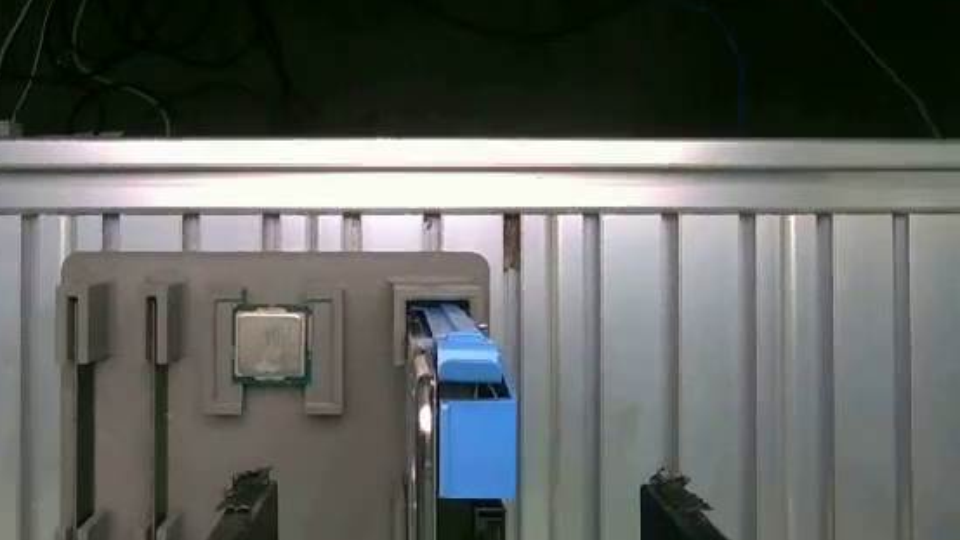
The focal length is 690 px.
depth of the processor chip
0.32 m.
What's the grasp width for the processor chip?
0.03 m.
